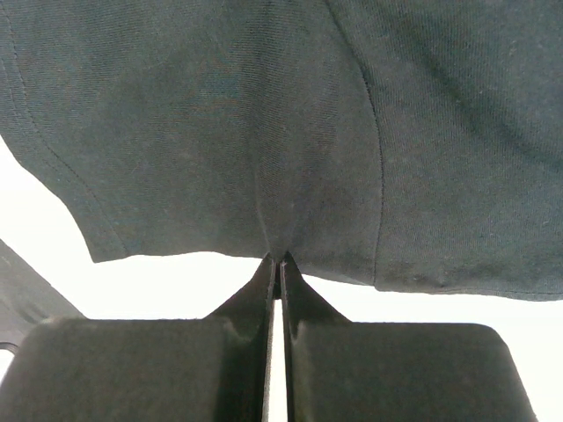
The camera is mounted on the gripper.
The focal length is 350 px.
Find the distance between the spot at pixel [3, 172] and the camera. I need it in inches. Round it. 7 inches
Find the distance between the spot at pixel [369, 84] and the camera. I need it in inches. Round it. 4 inches
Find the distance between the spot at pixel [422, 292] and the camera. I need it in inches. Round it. 6 inches
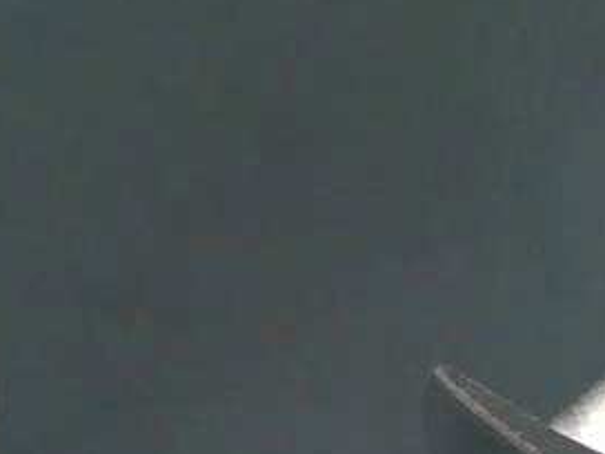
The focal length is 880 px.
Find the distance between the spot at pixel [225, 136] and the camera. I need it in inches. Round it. 13 inches
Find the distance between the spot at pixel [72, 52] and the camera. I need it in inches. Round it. 12 inches
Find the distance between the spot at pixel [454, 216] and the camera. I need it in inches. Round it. 15 inches
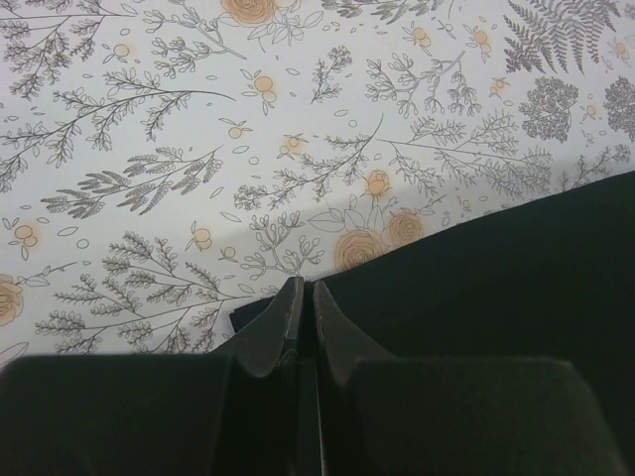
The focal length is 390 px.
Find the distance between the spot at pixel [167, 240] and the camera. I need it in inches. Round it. 10 inches
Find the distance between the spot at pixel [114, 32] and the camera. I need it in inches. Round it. 10 inches
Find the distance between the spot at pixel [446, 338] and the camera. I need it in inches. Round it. 10 inches
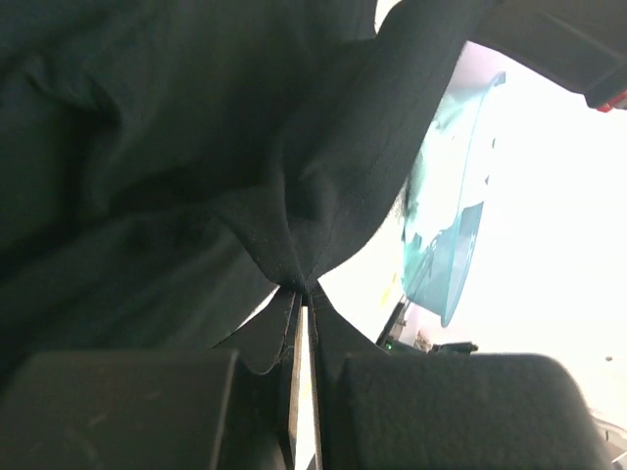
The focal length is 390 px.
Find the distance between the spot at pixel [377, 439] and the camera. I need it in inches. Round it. 1 inch
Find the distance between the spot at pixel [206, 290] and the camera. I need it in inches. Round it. 7 inches
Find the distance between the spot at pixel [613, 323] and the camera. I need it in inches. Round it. 27 inches
